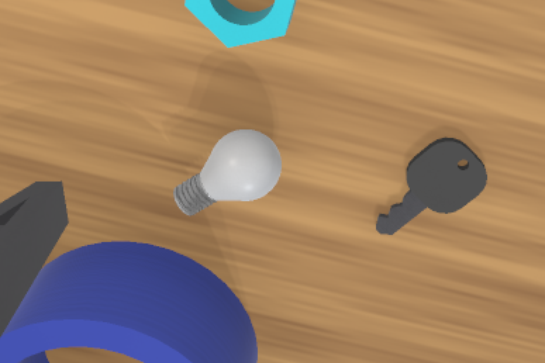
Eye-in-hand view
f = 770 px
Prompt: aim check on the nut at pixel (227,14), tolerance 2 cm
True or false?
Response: False.

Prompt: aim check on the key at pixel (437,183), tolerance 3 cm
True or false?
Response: False.

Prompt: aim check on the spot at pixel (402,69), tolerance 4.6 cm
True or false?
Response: True.

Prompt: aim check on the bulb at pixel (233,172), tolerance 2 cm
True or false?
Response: False.

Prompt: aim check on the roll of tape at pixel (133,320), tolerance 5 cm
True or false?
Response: False.

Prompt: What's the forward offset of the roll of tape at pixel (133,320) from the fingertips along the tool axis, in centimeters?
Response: 8.2 cm.

